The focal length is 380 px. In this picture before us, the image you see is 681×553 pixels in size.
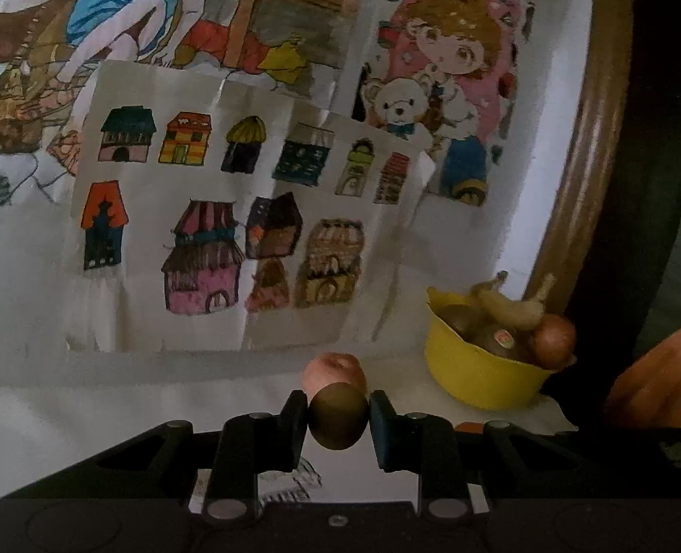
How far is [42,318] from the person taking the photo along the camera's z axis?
273mm

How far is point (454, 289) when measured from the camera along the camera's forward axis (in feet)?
1.843

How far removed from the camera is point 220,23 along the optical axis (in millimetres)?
263

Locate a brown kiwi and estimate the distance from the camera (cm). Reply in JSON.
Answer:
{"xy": [338, 415], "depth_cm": 13.6}

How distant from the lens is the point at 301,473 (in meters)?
0.295

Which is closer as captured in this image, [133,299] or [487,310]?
[133,299]

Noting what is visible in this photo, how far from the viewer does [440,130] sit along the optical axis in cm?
43.1

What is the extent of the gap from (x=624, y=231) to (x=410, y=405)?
50.0 cm

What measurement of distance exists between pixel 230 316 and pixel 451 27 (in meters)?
0.427

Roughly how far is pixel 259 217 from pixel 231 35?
177 millimetres

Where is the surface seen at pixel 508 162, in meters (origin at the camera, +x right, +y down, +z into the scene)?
(0.254, -0.177, 0.516)

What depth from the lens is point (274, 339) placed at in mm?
410

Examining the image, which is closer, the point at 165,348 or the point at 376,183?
the point at 165,348

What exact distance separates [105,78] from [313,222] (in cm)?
25.2

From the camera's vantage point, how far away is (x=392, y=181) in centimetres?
42.4

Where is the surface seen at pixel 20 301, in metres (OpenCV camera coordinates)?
(-0.297, 0.015, 0.256)

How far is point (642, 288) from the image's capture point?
1.743 feet
